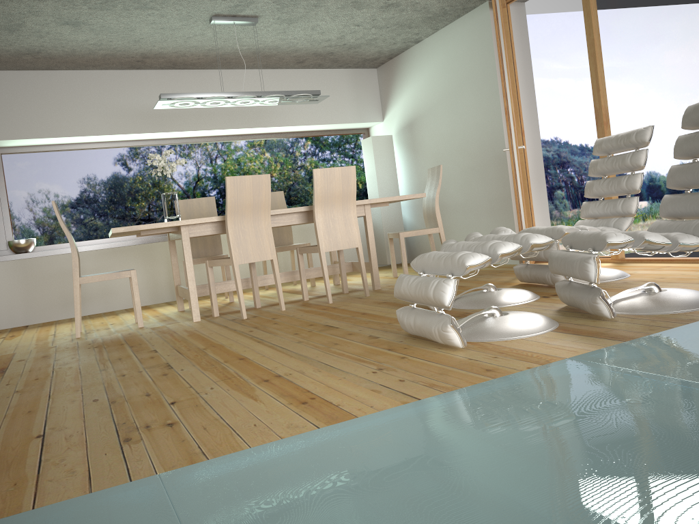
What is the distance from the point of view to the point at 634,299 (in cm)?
288

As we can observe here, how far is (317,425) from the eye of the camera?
70.5 inches

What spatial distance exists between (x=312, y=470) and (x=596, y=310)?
5.76 feet

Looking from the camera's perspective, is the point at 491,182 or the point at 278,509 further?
the point at 491,182

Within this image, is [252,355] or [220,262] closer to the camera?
[252,355]

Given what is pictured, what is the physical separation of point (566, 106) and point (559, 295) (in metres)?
17.9

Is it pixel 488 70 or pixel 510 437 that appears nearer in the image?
pixel 510 437

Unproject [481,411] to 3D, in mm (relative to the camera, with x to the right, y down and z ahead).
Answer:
(376, 479, 1725)

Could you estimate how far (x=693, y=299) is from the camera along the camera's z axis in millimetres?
2763

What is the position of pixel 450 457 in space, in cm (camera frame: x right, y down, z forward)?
(24, 51, 143)

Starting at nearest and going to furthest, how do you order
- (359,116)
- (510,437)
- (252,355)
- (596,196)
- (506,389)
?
(510,437), (506,389), (252,355), (596,196), (359,116)

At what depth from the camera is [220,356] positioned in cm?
304

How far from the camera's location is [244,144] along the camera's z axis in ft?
23.7

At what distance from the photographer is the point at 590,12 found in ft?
15.5

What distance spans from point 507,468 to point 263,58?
19.2ft

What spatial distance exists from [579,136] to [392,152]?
47.3 feet

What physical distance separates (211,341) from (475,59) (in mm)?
3857

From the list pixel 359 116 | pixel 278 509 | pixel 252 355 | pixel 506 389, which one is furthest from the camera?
pixel 359 116

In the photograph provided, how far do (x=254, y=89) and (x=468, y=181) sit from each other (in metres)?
2.64

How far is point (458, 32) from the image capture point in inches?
236

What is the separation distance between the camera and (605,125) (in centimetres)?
475

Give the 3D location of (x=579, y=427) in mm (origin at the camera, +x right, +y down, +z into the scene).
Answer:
(576, 461, 1517)

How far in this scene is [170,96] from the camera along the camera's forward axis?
4915 millimetres
